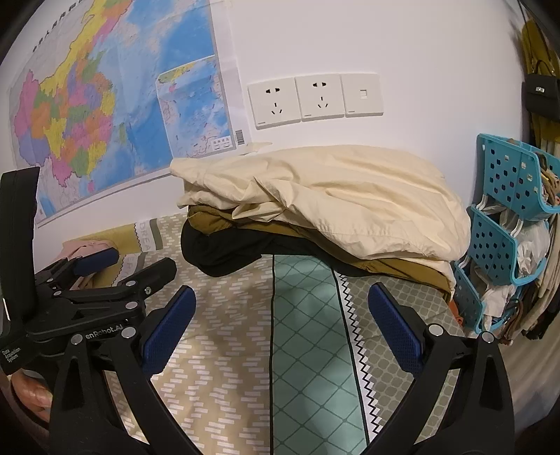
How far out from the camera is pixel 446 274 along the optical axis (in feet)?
0.715

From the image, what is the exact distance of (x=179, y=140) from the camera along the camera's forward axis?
1.170ft

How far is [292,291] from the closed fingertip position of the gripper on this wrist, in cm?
14.3

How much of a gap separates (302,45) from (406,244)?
0.367 meters

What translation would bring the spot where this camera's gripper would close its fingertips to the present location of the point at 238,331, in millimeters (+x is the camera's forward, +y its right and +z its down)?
(87, -48, 76)

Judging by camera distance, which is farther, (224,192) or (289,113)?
(289,113)

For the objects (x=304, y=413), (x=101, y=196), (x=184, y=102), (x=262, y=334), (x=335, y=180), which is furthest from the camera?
(x=101, y=196)

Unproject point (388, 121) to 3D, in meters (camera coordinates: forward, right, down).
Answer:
(0.362, 0.221, -0.223)

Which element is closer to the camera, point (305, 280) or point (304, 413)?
point (304, 413)

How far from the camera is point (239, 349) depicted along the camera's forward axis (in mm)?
198

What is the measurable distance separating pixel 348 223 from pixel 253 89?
0.286 meters

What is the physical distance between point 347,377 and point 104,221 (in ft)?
2.012

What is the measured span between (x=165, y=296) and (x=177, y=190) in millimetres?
230

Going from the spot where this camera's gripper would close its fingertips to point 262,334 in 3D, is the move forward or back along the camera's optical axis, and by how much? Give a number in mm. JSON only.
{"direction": "forward", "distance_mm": 86}

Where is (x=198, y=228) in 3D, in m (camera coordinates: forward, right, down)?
(0.298, -0.120, -0.002)

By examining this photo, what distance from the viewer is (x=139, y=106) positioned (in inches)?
12.13

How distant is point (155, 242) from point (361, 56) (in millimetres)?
530

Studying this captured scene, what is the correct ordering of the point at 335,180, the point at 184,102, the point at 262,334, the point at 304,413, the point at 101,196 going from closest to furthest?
the point at 304,413 → the point at 262,334 → the point at 335,180 → the point at 184,102 → the point at 101,196

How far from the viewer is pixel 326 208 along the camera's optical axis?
0.243 metres

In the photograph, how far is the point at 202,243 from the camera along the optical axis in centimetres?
29.6

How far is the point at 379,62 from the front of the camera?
293 mm

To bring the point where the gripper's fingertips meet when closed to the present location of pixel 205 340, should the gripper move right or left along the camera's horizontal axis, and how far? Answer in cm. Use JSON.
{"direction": "left", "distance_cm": 8.1}

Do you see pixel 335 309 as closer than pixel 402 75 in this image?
Yes

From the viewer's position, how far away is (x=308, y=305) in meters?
0.245

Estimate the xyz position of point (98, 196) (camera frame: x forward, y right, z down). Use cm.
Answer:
(39.4, -45.8, -8.5)

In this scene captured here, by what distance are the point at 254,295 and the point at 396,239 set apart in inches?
7.25

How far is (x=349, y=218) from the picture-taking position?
23.5 cm
